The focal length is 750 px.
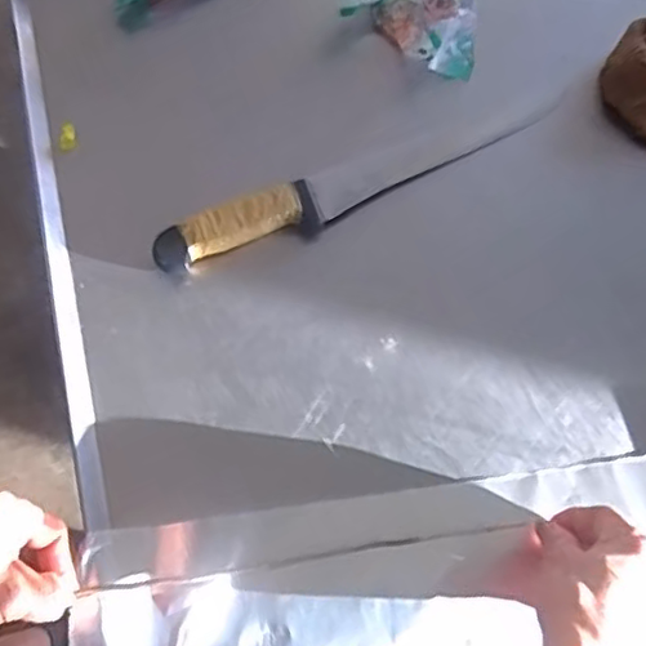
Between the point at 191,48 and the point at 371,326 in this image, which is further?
the point at 191,48

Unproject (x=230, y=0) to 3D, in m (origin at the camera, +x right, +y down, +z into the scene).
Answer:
(-0.095, -0.332, 0.736)

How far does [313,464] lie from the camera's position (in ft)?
1.825

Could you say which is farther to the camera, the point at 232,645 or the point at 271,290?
the point at 271,290

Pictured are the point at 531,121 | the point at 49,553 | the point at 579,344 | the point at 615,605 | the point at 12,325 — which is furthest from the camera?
the point at 12,325

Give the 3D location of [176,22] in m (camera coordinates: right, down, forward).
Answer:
(-0.148, -0.304, 0.723)

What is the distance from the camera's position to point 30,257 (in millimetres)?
1340

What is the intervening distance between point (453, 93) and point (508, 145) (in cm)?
7.1

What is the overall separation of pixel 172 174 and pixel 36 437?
2.360 feet

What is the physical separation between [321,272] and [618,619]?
31.9 centimetres

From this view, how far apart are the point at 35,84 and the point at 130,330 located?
0.960ft

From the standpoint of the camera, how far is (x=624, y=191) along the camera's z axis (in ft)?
2.245

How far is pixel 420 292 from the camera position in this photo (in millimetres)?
612

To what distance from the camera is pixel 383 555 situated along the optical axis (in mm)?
538

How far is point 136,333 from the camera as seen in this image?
576 mm

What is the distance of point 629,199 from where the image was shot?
681 mm

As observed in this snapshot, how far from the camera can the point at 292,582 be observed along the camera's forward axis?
1.718ft

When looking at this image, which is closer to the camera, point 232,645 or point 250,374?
point 232,645

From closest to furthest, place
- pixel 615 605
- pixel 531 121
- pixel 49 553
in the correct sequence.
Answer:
pixel 49 553
pixel 615 605
pixel 531 121

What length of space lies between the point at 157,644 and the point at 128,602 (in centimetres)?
3.2

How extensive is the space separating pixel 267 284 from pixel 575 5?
0.444 metres

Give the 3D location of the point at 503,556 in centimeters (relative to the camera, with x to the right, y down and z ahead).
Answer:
(12.3, 15.9, 54.2)

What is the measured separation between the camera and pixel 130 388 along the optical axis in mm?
558
